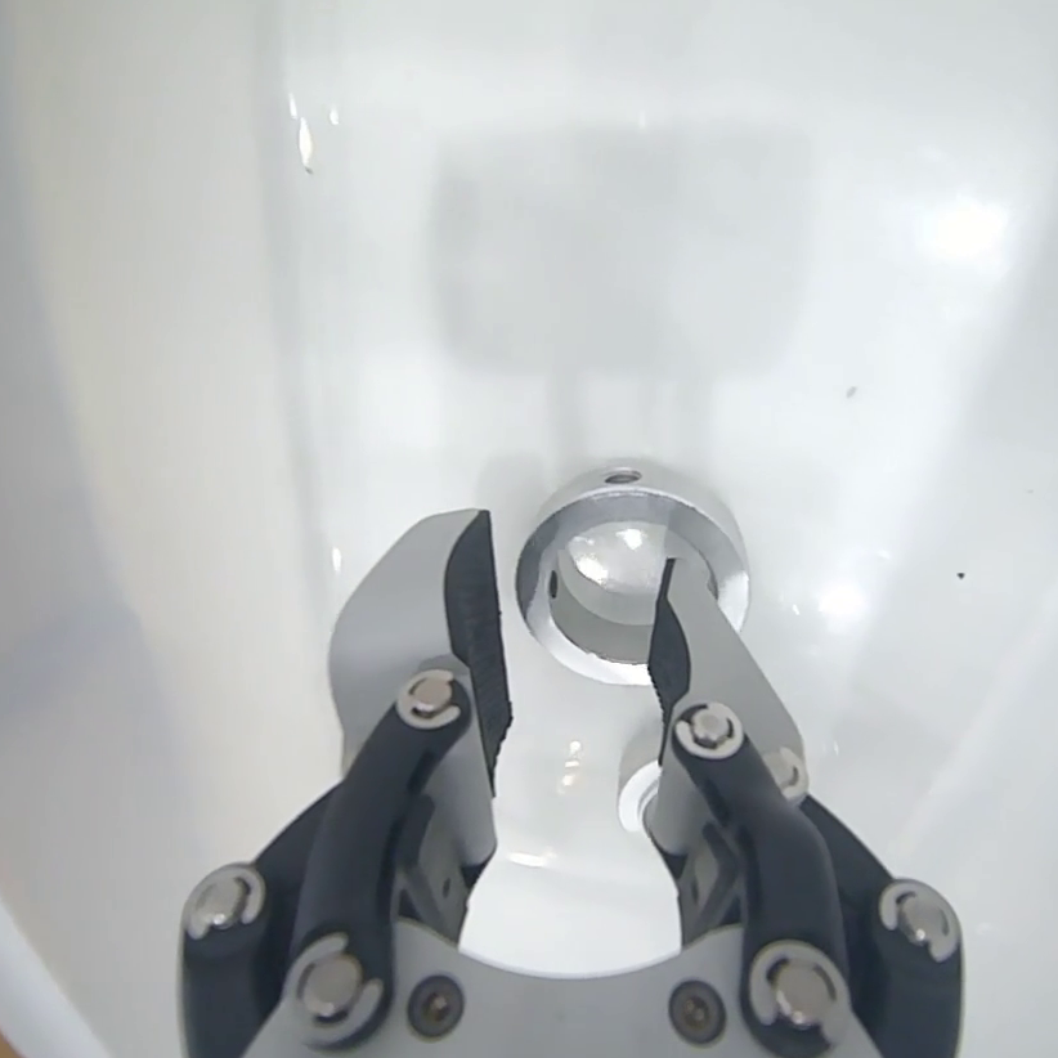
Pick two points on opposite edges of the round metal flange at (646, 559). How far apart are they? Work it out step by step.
Real size ~ 5.1 cm
Edge pixels: (530, 630), (727, 510)
Size in pixels = sqrt((727 - 530)**2 + (630 - 510)**2) = 231 px
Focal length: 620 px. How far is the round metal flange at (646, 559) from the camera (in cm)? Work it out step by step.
Depth = focal length * real size / size in pixels = 620 * 5.1 / 231 = 13.7 cm
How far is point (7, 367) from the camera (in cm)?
12.8
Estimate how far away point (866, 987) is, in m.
0.07
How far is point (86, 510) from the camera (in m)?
0.16
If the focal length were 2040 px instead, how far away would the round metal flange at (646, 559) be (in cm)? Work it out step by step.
Depth = focal length * real size / size in pixels = 2040 * 5.1 / 231 = 45.0 cm
